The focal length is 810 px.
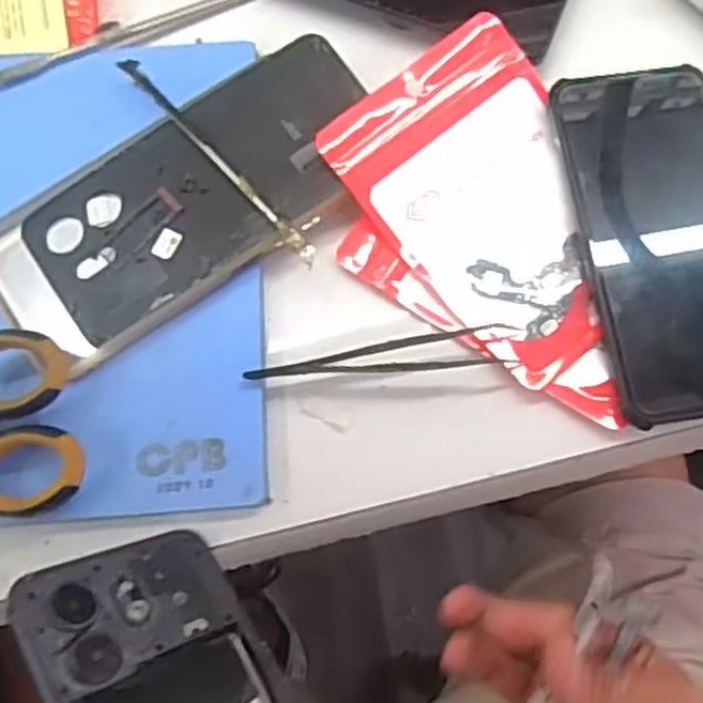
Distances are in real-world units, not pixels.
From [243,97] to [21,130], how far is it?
0.341 ft

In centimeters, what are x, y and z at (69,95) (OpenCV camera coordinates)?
(-12.7, -11.8, 40.0)

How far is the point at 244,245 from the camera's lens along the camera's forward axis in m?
0.364

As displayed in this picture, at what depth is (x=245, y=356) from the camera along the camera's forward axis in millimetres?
361

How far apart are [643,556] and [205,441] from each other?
0.305m

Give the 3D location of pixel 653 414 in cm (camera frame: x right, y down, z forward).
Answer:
(12.6, 2.6, 32.2)

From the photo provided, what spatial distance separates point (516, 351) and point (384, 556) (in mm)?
754

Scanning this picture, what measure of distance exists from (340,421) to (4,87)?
225mm

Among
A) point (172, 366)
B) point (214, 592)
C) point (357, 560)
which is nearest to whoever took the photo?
point (214, 592)

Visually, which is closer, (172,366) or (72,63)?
(172,366)

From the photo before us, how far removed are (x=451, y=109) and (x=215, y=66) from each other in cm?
11.2

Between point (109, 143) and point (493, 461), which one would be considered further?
point (109, 143)

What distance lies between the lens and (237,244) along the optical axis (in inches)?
14.35

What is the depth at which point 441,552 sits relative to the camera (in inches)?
41.25

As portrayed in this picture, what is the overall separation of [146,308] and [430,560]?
76.5 cm

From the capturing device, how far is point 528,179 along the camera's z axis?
0.372 m

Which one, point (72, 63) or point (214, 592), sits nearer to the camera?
point (214, 592)

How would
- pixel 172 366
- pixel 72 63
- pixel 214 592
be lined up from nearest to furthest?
pixel 214 592 < pixel 172 366 < pixel 72 63

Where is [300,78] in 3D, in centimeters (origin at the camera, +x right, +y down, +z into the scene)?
(-2.1, -12.3, 37.8)

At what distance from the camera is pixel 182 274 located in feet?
1.201

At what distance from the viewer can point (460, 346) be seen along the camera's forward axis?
0.351m

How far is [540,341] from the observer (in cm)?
34.5

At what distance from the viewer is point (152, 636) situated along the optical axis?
306 mm
